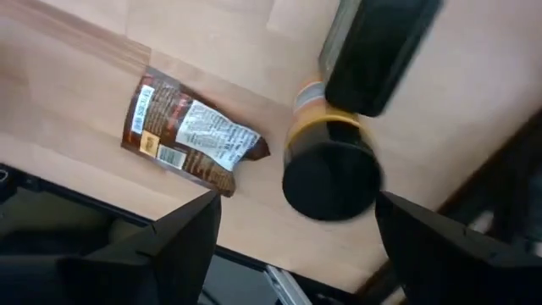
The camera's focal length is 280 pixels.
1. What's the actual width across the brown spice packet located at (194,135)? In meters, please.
approx. 0.101 m
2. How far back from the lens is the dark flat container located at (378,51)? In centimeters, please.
approx. 11.5 cm
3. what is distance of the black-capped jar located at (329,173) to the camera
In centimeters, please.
approx. 11.2 cm
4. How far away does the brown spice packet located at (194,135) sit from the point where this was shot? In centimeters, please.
approx. 22.7 cm
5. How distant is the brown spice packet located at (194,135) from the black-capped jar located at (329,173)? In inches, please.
approx. 5.8 in
